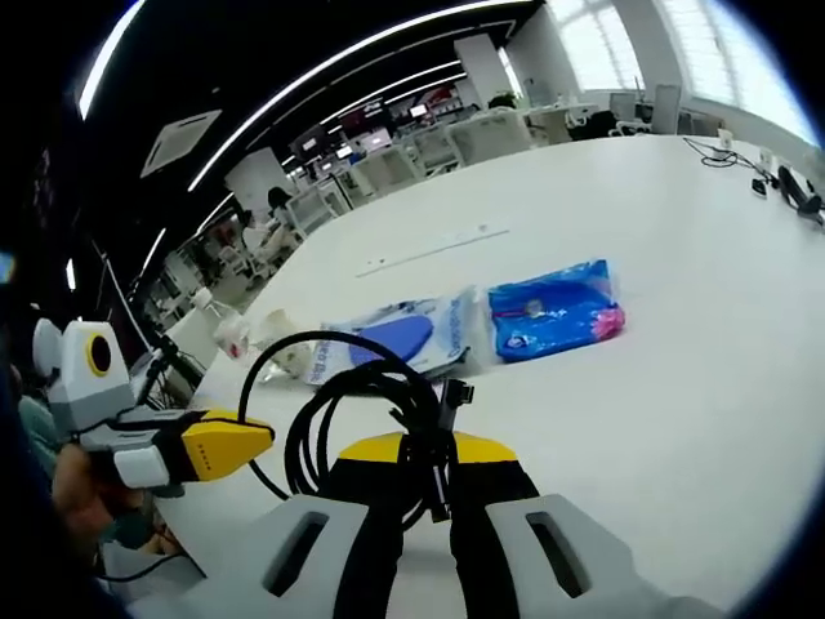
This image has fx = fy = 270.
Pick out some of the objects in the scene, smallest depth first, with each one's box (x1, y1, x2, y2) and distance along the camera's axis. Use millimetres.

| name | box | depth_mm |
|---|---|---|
| blue plastic packet | [489, 259, 625, 361] | 238 |
| white blue plastic packet | [303, 288, 474, 386] | 295 |
| clear plastic bottle | [192, 289, 278, 382] | 324 |
| white office chair | [447, 108, 531, 166] | 1547 |
| white office chair | [353, 146, 424, 197] | 1788 |
| white office chair | [526, 108, 572, 146] | 2147 |
| white office chair | [285, 186, 338, 240] | 2663 |
| white office chair | [406, 124, 458, 174] | 2698 |
| computer monitor | [290, 125, 330, 164] | 2795 |
| computer monitor | [361, 128, 392, 152] | 2850 |
| white office chair | [218, 245, 249, 276] | 3805 |

